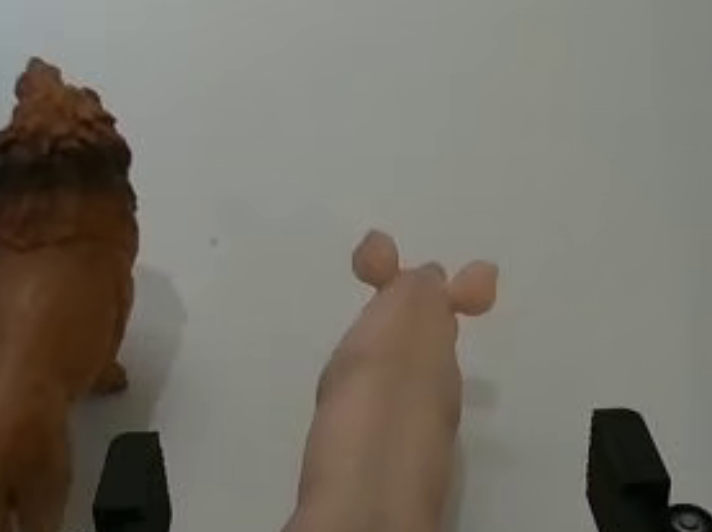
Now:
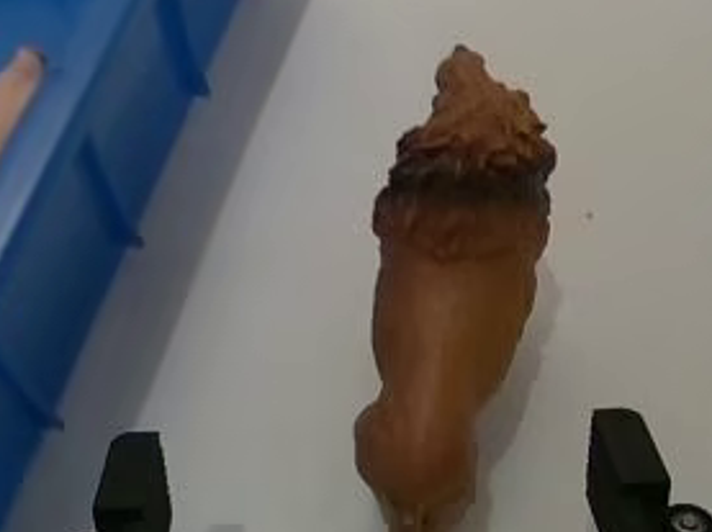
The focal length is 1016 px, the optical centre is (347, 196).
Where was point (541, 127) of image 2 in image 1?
[109, 119]
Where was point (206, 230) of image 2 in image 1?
out of view
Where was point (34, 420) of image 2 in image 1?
out of view
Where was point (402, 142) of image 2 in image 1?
out of view
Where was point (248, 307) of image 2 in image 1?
out of view
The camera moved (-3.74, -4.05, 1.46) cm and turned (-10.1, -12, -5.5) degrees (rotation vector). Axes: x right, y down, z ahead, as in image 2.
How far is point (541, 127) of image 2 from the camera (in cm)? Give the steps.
Same point in image 1: (109, 119)
Lens distortion: small
Corrected for the turn = (109, 119) rotated by (10.1, 12, 5.5) degrees = (339, -74)
Parallax in x = 339 − 541 = -202 px
Pixels from centre = 339 − 347 = -8 px
Depth = (focal length × move right − pixels from centre × move ahead) ÷ parallax = (1016 × (-3.74) − (-8) × 1.46) ÷ (-202) = (-3799.84 − (-11.68)) ÷ (-202) = -3788.16 ÷ (-202) = 18.8 cm
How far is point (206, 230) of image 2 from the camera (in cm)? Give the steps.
Same point in image 1: out of view, so can't triangulate
Depth by eye ≈ 25.2 cm
